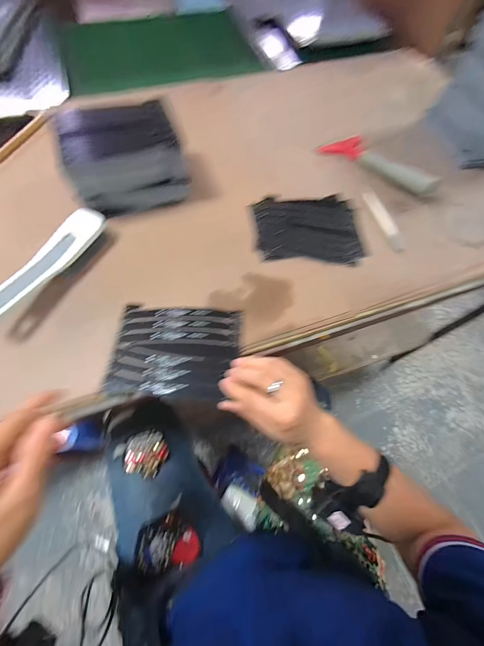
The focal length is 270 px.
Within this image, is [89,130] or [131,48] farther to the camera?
[131,48]

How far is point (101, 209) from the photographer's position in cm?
39.4

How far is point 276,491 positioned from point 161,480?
0.682ft

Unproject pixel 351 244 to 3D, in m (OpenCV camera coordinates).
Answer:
(0.171, -0.122, 0.413)

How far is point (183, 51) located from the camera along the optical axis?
2.999 ft

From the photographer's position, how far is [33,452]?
202 millimetres

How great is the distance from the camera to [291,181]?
499mm

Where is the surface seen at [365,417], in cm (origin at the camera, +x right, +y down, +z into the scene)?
(47.8, 36.6, 103.0)

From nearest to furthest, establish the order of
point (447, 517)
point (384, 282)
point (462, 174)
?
point (447, 517), point (384, 282), point (462, 174)

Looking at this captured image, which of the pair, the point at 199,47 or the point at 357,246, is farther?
the point at 199,47

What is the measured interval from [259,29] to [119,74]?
47.6 centimetres

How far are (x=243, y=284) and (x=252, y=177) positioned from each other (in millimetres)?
251

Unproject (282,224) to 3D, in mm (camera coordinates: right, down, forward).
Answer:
(65, -159, 427)

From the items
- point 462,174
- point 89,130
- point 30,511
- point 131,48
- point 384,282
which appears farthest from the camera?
point 131,48

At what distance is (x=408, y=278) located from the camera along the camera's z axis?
1.461ft

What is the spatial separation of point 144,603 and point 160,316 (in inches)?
15.53

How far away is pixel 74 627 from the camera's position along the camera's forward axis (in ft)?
1.320

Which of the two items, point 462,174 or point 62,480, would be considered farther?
point 62,480

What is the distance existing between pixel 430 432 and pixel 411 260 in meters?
0.891

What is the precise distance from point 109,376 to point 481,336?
1.467 meters

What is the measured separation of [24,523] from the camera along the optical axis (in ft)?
0.633

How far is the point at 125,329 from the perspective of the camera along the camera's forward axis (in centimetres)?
33.8

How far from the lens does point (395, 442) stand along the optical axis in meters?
0.987
